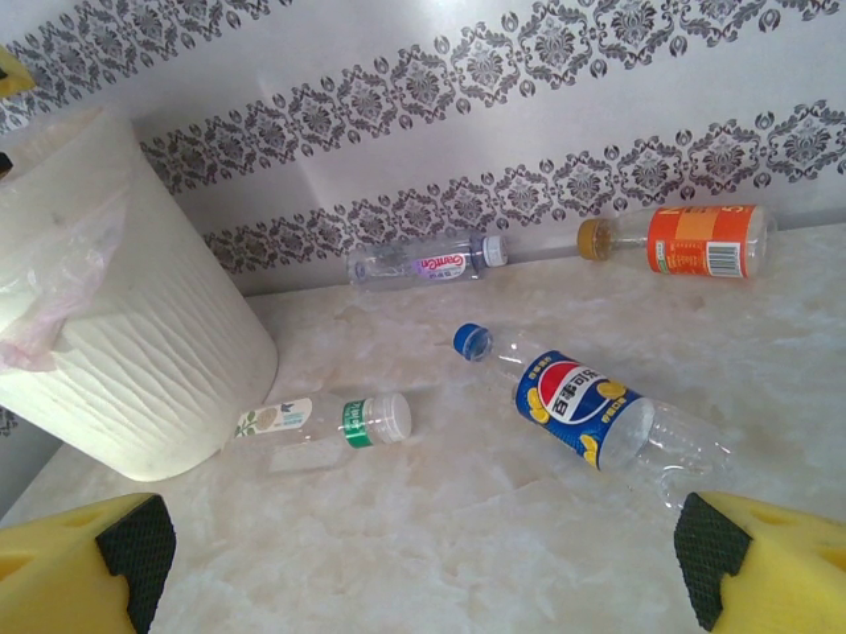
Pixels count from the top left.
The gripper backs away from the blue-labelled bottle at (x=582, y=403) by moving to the left.
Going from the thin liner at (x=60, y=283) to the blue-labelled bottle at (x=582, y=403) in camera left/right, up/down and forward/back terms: 367 millimetres right, 82 millimetres down and 28 millimetres back.
